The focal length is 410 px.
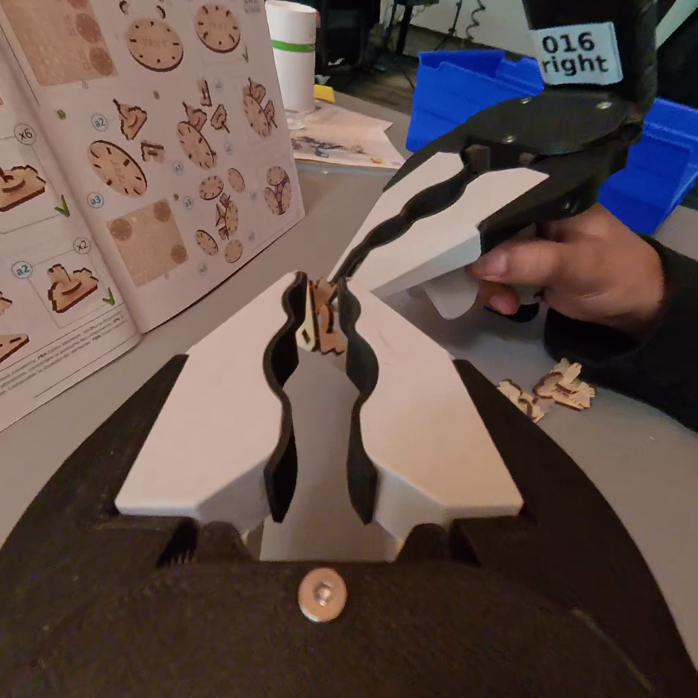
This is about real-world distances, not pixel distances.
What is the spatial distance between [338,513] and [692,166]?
1.876 ft

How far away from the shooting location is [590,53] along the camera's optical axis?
17.4 cm

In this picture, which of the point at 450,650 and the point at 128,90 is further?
the point at 128,90

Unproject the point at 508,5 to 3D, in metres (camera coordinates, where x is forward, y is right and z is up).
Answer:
(4.689, 1.917, 4.174)

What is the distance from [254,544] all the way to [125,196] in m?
0.174

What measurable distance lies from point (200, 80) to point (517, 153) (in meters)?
0.181

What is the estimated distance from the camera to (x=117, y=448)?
0.238 feet

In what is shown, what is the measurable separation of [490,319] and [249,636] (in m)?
0.279

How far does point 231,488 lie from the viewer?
6.8 cm

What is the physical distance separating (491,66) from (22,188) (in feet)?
1.992

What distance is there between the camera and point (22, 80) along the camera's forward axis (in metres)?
0.149

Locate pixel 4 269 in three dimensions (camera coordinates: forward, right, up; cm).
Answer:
(15.9, -14.4, 3.4)

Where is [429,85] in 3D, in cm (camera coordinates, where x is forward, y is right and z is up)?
(43.6, 8.8, 29.6)

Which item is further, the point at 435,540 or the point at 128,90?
the point at 128,90

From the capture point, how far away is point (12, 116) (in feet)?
0.482

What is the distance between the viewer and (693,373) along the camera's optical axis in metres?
0.238

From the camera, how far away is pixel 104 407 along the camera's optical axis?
19.1 centimetres

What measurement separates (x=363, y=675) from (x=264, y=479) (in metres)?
0.031

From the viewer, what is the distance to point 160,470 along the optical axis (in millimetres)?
69

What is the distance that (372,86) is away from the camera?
124.49 inches

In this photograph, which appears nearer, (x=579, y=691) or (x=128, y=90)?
(x=579, y=691)
